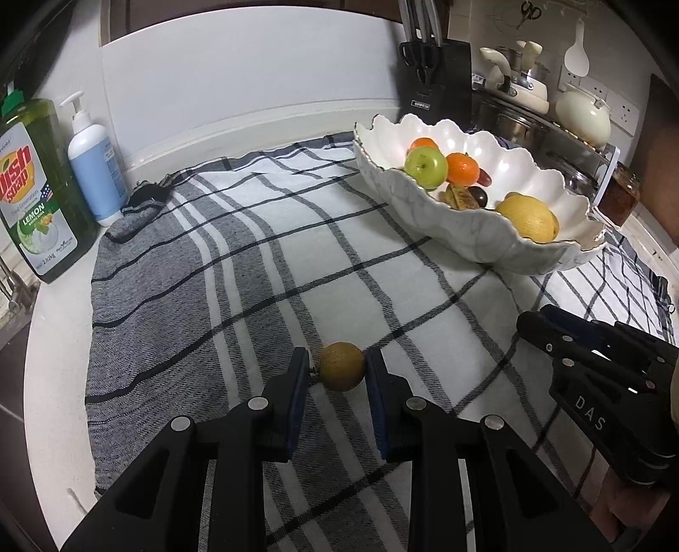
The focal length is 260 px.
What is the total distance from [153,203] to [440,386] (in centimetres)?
32.2

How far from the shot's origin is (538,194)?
25.4 centimetres

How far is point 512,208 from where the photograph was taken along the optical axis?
0.176 meters

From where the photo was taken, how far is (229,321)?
15.9 cm

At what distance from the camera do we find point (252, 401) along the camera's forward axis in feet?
0.250

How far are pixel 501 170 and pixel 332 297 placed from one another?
31.5cm

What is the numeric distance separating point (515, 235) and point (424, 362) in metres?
0.095

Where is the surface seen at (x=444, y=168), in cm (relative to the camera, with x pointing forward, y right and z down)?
(23.8, 11.3, -12.6)

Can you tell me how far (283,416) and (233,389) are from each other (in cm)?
7.2

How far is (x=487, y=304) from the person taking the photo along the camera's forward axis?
17.3 cm

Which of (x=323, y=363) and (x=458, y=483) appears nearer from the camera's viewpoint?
(x=458, y=483)

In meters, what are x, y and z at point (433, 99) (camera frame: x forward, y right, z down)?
(0.360, 0.178, -0.345)

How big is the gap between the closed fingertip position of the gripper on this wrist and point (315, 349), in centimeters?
2.2

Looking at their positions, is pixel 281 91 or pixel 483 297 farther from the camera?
pixel 281 91

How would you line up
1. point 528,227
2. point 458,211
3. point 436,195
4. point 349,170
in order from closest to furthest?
point 458,211
point 528,227
point 436,195
point 349,170

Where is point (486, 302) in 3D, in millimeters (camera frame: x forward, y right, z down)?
(175, 113, 10)

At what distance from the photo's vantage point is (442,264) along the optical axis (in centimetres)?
19.9

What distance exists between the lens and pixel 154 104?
221 millimetres

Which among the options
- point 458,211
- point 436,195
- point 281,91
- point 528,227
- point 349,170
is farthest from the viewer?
point 281,91

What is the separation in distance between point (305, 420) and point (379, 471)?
1.84 inches

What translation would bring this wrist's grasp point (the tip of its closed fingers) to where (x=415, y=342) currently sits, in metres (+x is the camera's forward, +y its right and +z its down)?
(0.023, 0.049, -0.002)

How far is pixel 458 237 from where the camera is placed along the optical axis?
16.2 cm

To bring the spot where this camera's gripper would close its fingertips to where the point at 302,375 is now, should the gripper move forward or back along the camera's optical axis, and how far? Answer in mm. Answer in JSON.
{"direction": "back", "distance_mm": 34}

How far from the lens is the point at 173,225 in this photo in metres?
0.228

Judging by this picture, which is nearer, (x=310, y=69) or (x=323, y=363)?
(x=323, y=363)

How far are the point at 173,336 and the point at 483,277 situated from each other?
238 mm

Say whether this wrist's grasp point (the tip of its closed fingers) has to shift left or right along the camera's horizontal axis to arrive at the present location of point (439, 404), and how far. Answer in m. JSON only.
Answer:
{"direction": "right", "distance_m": 0.058}
